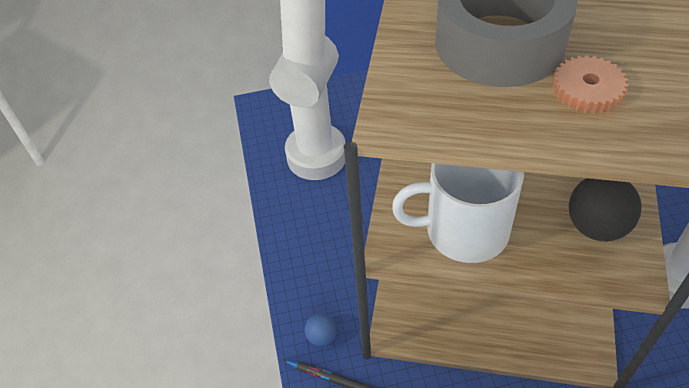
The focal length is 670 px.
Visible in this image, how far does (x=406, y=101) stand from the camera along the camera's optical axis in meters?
0.55

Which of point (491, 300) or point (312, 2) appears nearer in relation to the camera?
point (312, 2)

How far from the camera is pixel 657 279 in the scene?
641 mm

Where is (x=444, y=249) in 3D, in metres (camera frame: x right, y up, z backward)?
(0.100, -0.055, -0.665)

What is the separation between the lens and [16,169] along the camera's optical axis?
2.22 metres

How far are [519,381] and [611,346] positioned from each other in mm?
119

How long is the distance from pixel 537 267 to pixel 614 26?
0.23 meters

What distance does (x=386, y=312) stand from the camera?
84.4cm

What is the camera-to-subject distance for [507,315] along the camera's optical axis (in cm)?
83.2

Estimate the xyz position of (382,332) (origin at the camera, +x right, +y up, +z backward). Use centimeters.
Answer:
(4.7, -17.2, -82.7)

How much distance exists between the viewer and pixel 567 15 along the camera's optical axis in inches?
20.68

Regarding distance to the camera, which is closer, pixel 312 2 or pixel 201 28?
pixel 312 2

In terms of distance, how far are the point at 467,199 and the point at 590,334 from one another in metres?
0.26

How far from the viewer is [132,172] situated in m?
2.18

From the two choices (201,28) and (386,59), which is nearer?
(386,59)

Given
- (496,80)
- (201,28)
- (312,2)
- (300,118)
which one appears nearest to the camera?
(496,80)

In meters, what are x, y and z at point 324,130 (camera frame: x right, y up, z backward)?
(-0.029, 0.090, -0.945)

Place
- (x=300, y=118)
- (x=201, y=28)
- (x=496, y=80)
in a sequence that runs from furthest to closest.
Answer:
(x=201, y=28) > (x=300, y=118) > (x=496, y=80)

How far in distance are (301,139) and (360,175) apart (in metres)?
0.11

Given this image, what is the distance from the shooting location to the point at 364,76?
3.701 feet

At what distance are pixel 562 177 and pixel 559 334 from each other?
210mm

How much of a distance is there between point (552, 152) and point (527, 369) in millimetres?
375

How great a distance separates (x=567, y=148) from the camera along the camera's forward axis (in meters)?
0.51
